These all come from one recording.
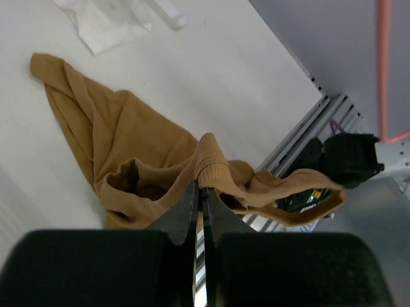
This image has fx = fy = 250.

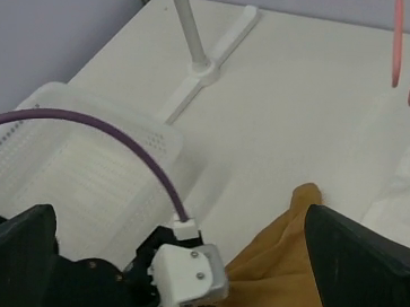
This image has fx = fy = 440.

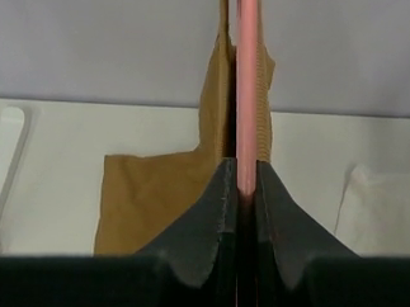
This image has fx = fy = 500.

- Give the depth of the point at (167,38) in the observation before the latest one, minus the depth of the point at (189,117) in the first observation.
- 51.0 centimetres
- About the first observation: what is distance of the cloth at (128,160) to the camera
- 33.2 centimetres
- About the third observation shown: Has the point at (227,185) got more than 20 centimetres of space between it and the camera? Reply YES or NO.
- NO
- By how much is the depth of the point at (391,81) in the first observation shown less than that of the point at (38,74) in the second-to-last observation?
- 35.6 centimetres
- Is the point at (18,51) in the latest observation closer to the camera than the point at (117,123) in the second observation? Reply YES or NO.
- YES
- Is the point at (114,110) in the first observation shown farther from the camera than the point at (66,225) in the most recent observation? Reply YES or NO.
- NO
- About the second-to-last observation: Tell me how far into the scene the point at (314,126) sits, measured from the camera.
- 70.6 centimetres
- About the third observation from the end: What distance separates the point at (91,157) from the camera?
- 34.6 centimetres
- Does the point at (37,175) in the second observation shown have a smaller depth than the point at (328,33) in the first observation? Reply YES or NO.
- NO
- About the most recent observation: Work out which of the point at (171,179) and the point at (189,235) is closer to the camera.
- the point at (189,235)
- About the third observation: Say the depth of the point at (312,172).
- 61.0 centimetres
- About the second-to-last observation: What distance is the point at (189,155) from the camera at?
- 73.8 centimetres
